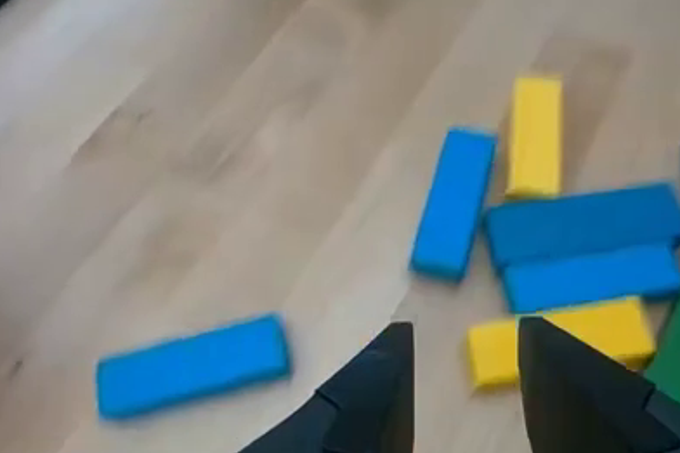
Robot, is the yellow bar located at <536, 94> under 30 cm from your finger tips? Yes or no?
Yes
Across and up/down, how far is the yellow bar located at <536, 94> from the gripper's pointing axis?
Right by 5.5 cm / up by 3.5 cm
